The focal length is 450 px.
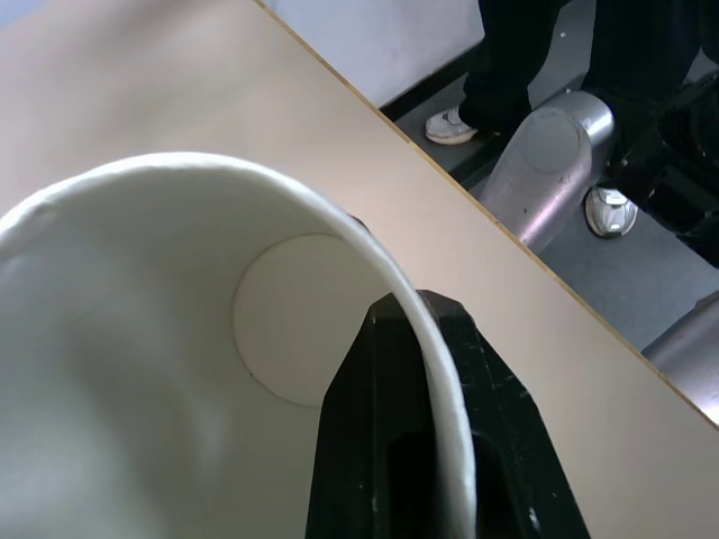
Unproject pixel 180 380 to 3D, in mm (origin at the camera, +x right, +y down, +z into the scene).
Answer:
(-44, 27, 110)

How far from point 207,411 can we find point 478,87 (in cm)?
100.6

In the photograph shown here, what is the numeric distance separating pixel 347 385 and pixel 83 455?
6.6cm

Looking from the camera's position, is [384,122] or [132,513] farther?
[384,122]

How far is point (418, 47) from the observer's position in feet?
3.18

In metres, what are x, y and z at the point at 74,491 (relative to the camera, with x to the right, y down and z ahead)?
(-0.058, 0.045, 0.089)

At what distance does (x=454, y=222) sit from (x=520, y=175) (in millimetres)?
168

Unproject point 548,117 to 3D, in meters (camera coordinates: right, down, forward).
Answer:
(0.166, -0.135, 0.385)

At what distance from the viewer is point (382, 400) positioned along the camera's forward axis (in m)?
0.06

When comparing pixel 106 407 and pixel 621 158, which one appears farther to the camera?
pixel 621 158

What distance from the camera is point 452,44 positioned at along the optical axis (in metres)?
1.01

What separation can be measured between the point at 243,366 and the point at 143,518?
0.04 meters

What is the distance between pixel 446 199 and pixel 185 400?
0.21 metres

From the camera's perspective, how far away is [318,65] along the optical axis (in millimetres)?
327

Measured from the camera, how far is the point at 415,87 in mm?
1045

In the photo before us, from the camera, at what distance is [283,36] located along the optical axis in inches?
13.62

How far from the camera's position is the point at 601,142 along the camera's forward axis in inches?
14.95

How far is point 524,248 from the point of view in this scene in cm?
25.8

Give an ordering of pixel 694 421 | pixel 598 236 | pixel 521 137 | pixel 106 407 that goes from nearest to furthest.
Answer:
pixel 106 407 < pixel 694 421 < pixel 521 137 < pixel 598 236

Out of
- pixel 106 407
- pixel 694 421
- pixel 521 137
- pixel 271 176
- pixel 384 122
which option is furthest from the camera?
pixel 521 137

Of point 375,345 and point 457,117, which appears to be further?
point 457,117

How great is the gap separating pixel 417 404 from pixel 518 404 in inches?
0.55

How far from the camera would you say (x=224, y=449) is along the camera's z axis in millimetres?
110
